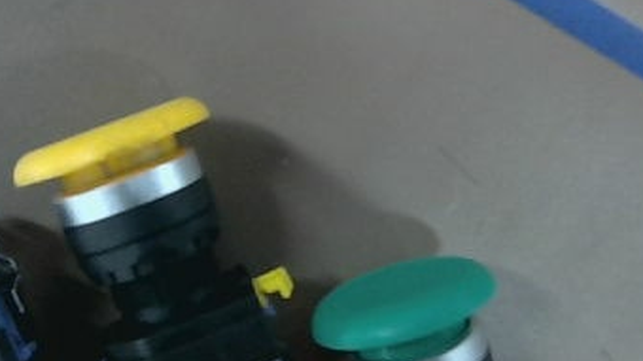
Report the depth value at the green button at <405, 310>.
169 mm
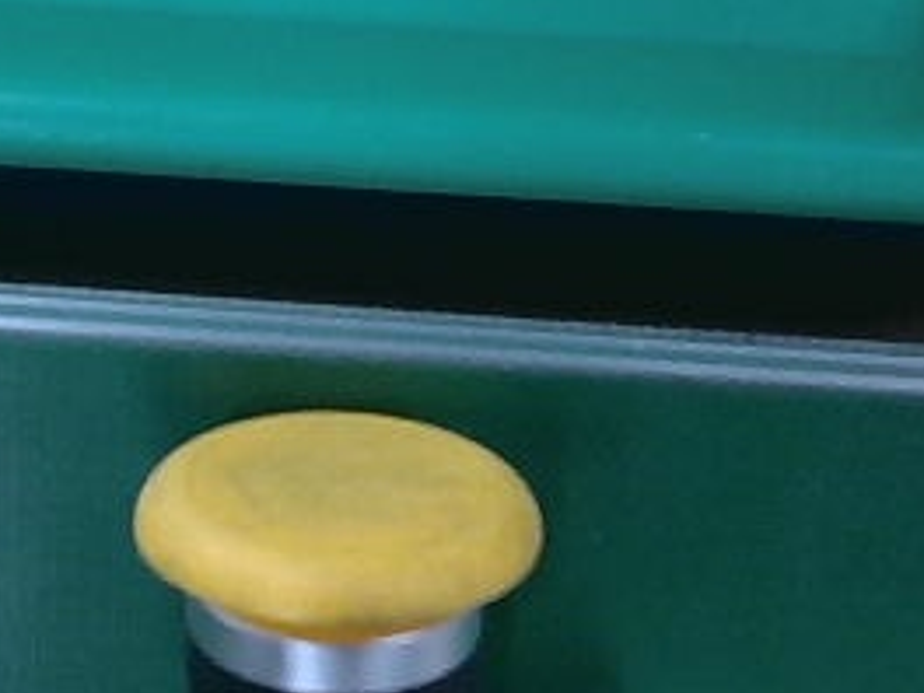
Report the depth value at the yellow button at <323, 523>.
155 mm
